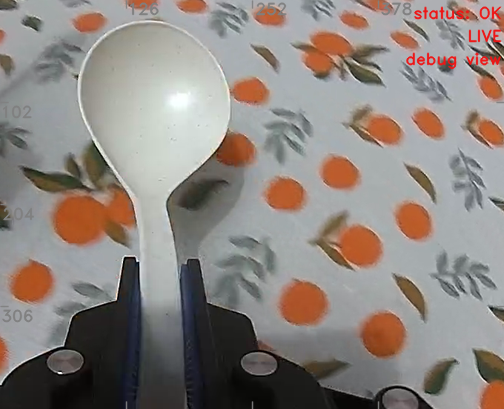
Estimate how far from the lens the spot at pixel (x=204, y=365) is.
3.4 inches
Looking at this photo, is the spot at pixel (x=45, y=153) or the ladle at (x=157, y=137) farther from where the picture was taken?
The spot at pixel (x=45, y=153)
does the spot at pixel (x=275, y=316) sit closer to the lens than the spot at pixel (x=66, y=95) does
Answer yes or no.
Yes
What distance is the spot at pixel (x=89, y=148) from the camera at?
8.4 inches
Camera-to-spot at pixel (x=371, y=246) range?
8.3 inches
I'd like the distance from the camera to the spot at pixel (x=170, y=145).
6.0 inches
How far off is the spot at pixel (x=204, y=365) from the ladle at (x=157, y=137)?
3.5 inches
